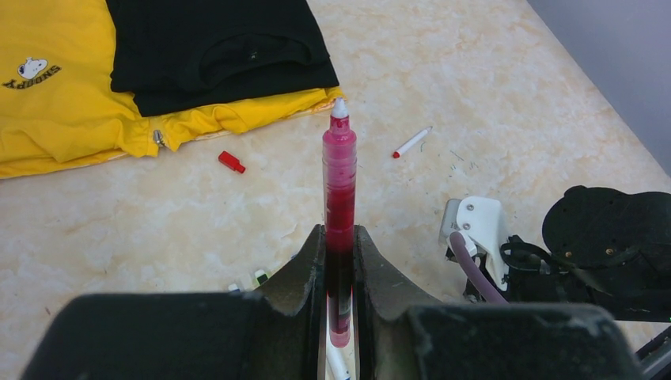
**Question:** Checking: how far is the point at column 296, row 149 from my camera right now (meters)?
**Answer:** Roughly 0.454 m from the viewpoint.

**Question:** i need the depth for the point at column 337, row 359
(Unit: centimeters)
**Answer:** Depth: 35.6 cm.

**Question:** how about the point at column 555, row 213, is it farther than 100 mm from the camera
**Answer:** Yes.

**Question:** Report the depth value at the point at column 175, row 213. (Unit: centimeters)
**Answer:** Around 38.8 cm.

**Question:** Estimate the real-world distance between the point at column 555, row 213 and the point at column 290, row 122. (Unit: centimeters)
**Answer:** It's about 33.9 cm.

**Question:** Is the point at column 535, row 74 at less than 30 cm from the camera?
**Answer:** No.

